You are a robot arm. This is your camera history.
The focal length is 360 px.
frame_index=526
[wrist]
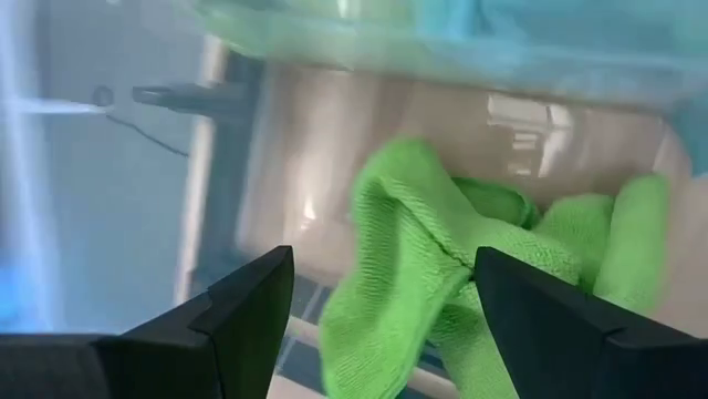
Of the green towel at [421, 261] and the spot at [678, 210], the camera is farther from the spot at [678, 210].
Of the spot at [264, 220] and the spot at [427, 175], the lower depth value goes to the spot at [427, 175].
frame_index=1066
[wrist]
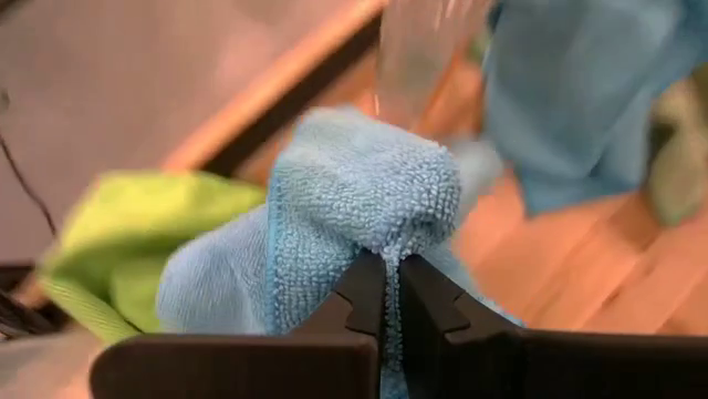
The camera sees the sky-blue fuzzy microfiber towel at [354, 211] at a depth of 0.10 m.
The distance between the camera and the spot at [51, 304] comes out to 0.24 m.
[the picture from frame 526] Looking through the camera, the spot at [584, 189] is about 0.20 m away.
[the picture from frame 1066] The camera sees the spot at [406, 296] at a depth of 0.08 m.
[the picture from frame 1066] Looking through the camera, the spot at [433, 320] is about 0.06 m away.
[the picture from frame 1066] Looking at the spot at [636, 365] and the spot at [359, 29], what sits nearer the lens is the spot at [636, 365].
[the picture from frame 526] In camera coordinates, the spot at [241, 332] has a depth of 0.07 m.
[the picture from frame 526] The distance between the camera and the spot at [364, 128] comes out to 0.22 m.
